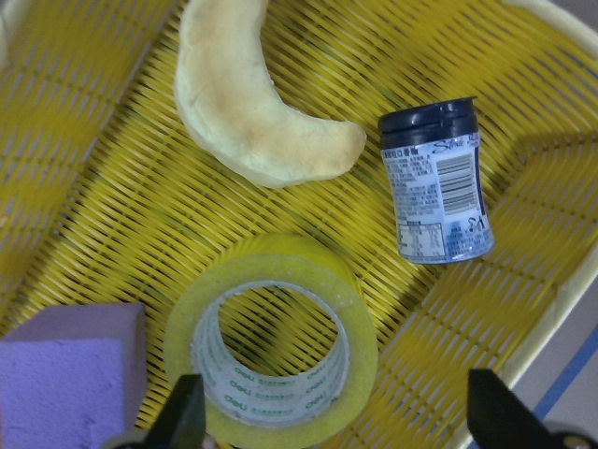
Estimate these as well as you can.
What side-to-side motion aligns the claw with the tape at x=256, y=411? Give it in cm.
left: 3.7 cm
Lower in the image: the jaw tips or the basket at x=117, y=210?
the jaw tips
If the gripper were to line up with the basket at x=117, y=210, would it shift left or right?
left
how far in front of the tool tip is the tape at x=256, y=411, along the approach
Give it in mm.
72 mm
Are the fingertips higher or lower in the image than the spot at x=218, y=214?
lower
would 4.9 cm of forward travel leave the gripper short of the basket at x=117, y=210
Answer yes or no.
yes
